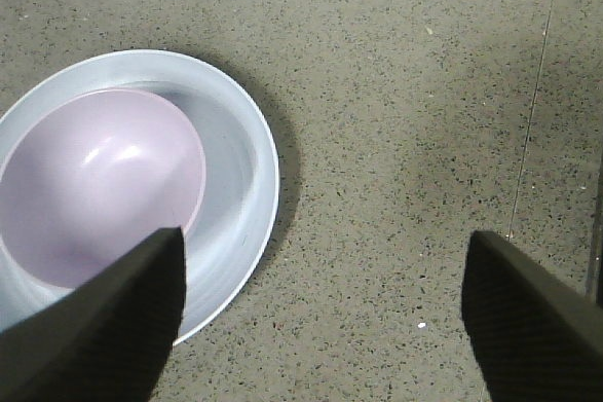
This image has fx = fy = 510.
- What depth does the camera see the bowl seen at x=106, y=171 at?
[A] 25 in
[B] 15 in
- [B] 15 in
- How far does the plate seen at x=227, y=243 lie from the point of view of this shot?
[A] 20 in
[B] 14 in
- [B] 14 in
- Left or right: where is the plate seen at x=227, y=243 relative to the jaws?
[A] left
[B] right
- [A] left
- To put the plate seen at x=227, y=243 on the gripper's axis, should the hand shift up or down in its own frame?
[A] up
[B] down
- [B] down
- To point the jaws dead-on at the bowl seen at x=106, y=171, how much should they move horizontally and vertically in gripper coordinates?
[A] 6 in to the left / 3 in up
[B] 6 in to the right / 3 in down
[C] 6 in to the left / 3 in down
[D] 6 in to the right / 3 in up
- [C] 6 in to the left / 3 in down
